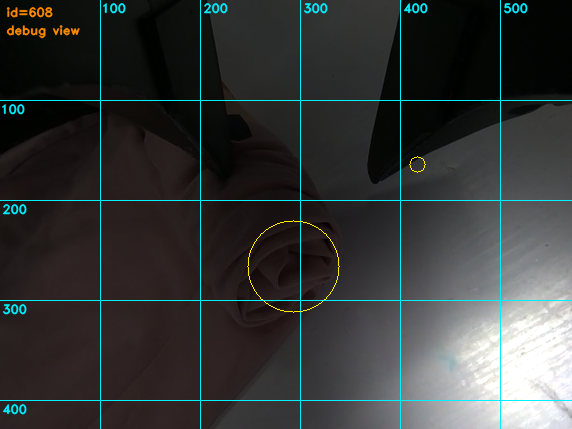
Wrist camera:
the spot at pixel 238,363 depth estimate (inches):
5.7
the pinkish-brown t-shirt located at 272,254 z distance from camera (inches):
5.1
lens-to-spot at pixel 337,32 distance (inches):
8.7
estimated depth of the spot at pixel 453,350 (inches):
5.0
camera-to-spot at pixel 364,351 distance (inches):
5.4
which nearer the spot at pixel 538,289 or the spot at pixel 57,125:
spot at pixel 538,289
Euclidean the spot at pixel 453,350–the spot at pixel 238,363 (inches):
3.3
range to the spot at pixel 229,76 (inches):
9.5
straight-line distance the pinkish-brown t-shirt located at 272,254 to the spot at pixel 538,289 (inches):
3.9
